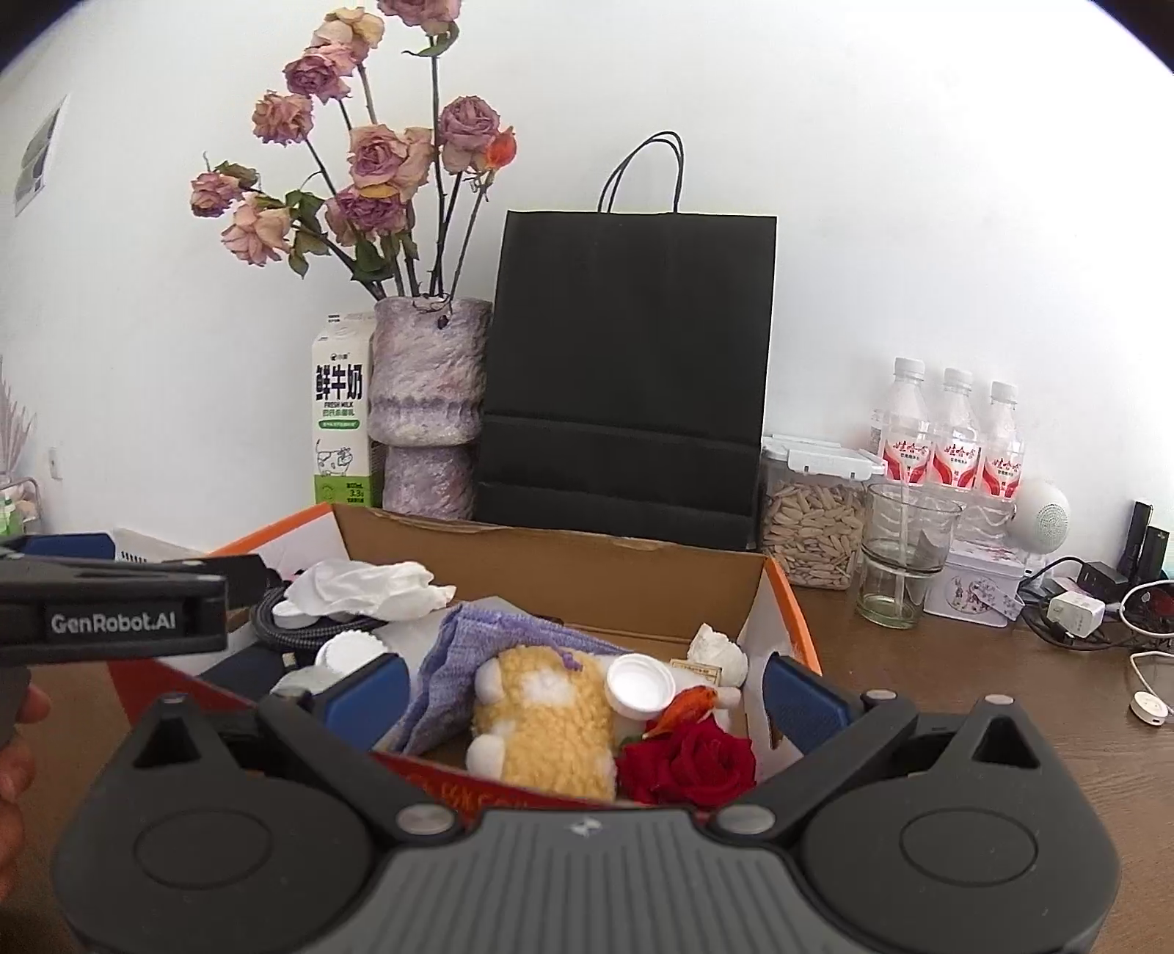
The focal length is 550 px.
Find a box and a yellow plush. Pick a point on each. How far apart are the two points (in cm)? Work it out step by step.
Box: pixel (637, 594), depth ≈ 36.3 cm
Yellow plush: pixel (540, 713), depth ≈ 20.2 cm
Offset across the image ≈ 5.9 cm
Depth offset = 36.3 − 20.2 = 16.1 cm
Straight-line distance = √(offset across the image² + depth offset²) = √(5.9² + 16.1²) = 17.1 cm
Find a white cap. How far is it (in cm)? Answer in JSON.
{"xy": [1004, 392], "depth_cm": 44.0}
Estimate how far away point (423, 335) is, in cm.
47.7
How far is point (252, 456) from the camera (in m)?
0.718
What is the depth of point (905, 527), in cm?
41.1
